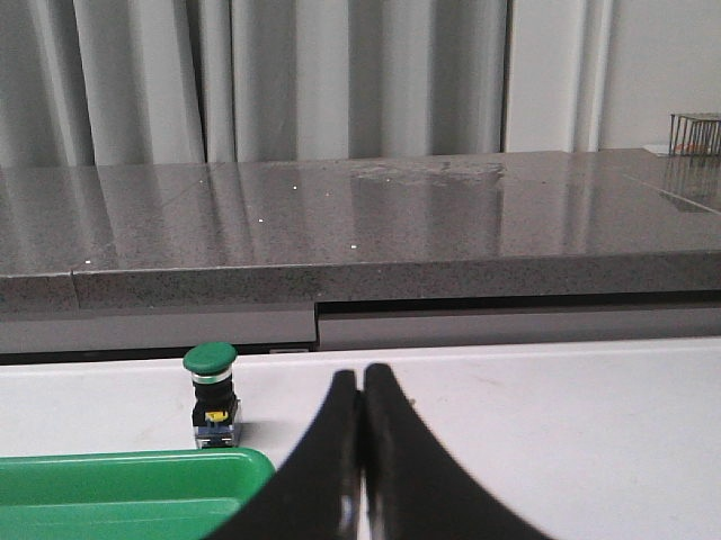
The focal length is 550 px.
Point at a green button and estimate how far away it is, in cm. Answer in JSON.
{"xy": [208, 359], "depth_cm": 40.8}
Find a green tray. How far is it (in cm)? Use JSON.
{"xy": [178, 494], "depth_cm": 38.0}
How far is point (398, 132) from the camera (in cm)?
113.9
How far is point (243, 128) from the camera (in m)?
1.098
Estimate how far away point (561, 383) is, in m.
0.502
